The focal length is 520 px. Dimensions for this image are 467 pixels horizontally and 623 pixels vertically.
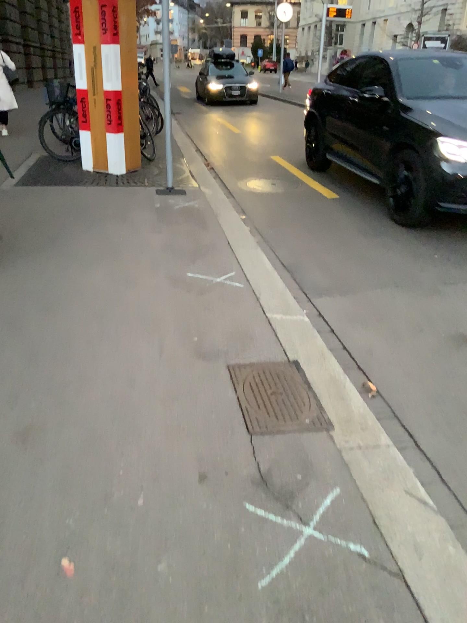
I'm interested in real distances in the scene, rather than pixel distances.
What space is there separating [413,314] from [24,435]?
96.8 inches

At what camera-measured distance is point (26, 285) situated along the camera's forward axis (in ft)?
10.9

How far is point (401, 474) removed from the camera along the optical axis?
1.94 meters

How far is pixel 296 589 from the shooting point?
1.47 m

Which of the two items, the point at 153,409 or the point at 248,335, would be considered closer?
the point at 153,409

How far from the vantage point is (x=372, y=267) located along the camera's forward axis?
4.11 meters

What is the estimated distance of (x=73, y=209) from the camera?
4.94 meters

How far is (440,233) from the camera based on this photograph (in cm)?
487

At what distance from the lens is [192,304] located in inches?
124

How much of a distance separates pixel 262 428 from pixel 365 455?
16.4 inches

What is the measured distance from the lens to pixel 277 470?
191cm

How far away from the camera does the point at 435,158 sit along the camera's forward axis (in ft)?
15.6

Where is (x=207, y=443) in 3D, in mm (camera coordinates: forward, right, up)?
(2027, -101, -543)

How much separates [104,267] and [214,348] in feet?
4.33

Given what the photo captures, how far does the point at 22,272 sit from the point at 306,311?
194cm

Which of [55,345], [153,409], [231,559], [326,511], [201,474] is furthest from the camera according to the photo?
[55,345]

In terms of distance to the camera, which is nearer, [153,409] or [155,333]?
[153,409]

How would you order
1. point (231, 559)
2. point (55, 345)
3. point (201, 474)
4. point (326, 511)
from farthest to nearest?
1. point (55, 345)
2. point (201, 474)
3. point (326, 511)
4. point (231, 559)

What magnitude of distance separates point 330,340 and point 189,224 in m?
2.17

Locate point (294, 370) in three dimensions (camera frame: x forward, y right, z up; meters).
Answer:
(2.56, 0.31, -0.32)

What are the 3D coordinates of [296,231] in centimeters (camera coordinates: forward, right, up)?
(484, 60, 69)

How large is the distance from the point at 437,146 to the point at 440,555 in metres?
4.02

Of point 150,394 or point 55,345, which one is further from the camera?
point 55,345
